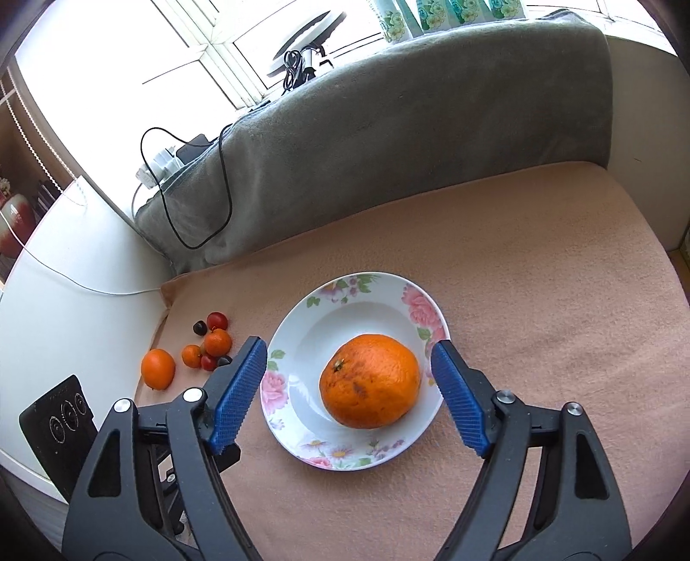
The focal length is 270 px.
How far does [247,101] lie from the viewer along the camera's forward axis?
0.878m

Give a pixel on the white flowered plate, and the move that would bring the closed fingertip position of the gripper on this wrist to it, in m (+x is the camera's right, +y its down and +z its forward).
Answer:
(302,311), offset (-0.047, 0.004, 0.147)

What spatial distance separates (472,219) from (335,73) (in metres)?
0.212

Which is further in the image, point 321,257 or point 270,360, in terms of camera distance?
point 321,257

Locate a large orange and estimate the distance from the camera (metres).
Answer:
(370,381), 0.154 metres

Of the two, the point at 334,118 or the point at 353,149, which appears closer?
the point at 334,118

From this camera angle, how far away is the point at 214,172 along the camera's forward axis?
31.9 cm

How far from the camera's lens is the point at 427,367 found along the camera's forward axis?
18.5 centimetres

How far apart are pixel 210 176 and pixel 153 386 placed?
362 mm

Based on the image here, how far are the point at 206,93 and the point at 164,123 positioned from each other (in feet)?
0.931

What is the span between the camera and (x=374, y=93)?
0.219 meters

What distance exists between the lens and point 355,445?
0.173m

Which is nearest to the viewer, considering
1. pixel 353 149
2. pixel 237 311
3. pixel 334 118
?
pixel 334 118

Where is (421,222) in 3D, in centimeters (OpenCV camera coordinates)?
(8.7, -5.8, 29.6)

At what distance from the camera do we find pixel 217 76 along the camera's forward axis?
0.762 metres

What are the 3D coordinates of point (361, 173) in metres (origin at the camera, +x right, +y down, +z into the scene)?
(0.018, -0.114, 0.294)

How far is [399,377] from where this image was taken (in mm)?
156

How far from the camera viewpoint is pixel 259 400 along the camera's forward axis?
0.262 metres

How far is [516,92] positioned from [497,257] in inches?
6.93
